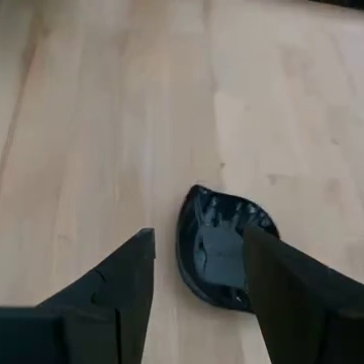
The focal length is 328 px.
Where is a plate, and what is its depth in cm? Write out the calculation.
Position in the image: (224, 248)
Edge pixels: (202, 299), (238, 198)
Size in pixels = √((238 − 202)² + (299 − 198)²) = 107 px
Actual size ≈ 8.2 cm
Distance from the camera = focal length × actual size / size in pixels = 328 × 8.2 / 107 = 25.1 cm
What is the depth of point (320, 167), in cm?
32.9
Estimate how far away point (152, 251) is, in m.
0.091
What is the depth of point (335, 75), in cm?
40.4
